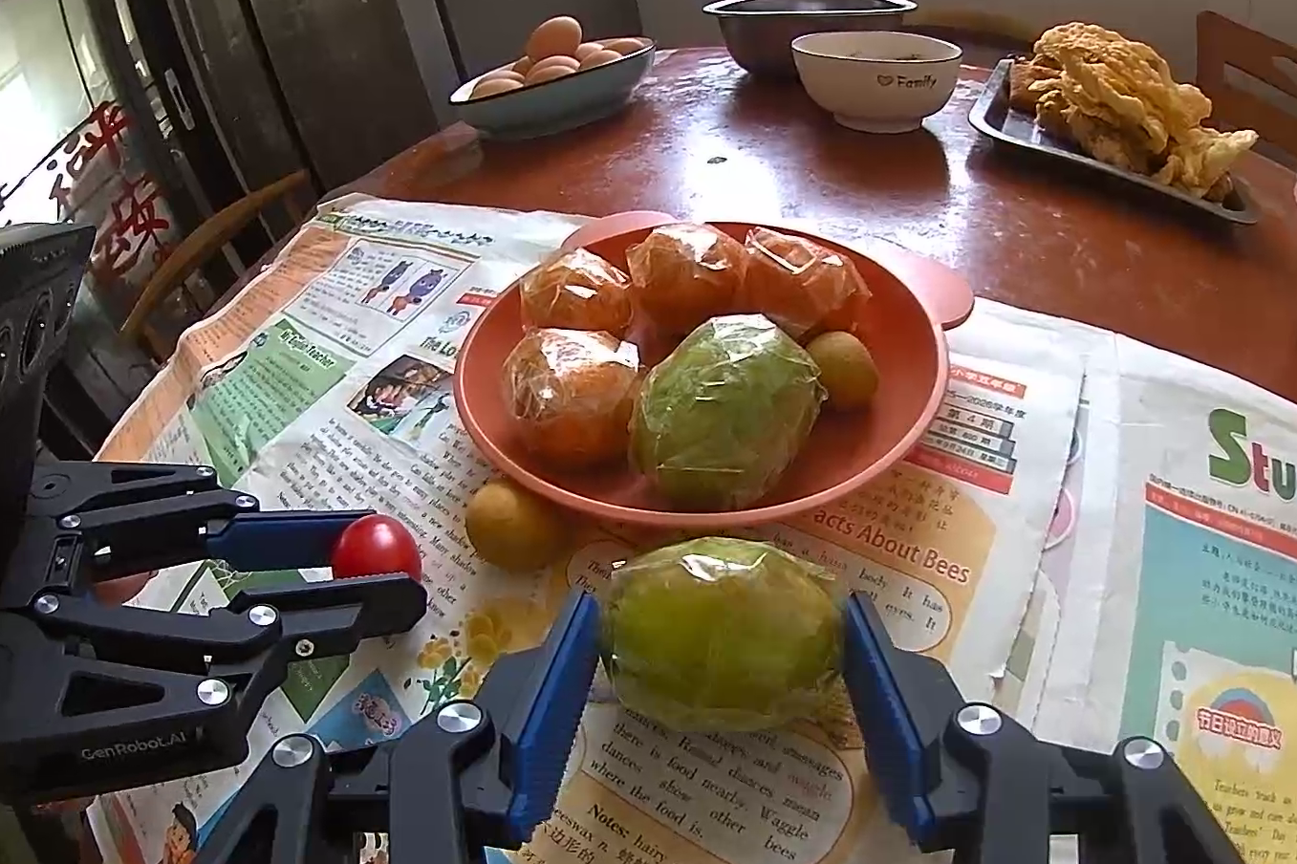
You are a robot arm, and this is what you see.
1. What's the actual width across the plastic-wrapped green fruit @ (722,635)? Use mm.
47 millimeters
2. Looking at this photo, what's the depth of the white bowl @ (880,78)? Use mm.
285 millimeters
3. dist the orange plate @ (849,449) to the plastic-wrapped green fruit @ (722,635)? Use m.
0.077 meters
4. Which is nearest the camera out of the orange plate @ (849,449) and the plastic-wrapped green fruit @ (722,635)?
The plastic-wrapped green fruit
